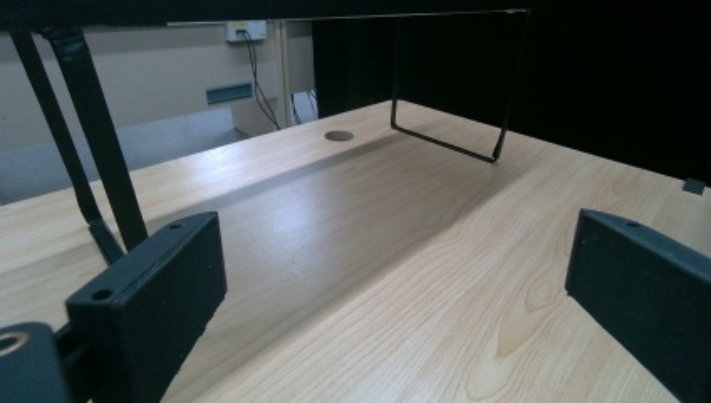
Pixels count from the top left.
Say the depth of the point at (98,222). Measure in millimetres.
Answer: 428
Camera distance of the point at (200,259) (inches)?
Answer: 3.2
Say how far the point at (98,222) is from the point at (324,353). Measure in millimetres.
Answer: 324
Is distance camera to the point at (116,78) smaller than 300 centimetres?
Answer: Yes
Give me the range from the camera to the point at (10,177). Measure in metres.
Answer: 1.797
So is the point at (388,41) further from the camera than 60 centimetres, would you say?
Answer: Yes
